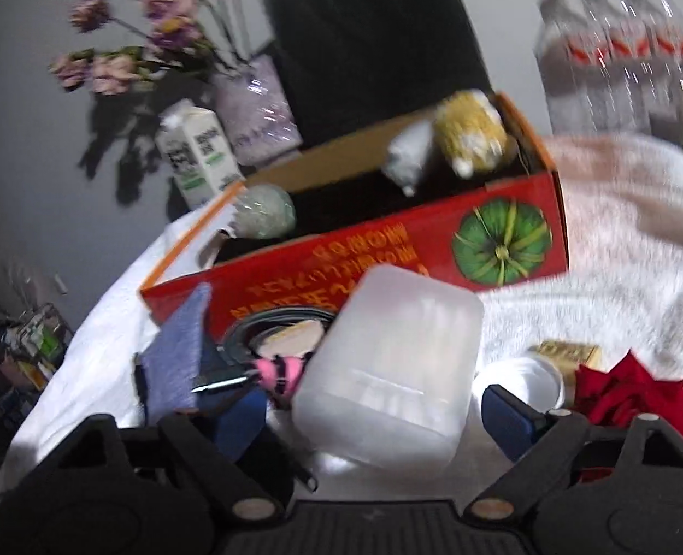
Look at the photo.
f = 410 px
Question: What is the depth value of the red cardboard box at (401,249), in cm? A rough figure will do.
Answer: Roughly 23 cm from the viewpoint.

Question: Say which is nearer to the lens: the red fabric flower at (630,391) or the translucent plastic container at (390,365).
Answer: The red fabric flower is in front.

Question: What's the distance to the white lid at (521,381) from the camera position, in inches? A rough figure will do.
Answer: I'd say 7 in.

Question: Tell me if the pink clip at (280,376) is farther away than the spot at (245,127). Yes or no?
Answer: no

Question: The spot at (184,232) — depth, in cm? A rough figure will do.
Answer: The spot at (184,232) sits about 47 cm away.

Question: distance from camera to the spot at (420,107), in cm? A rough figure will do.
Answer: Looks like 47 cm.

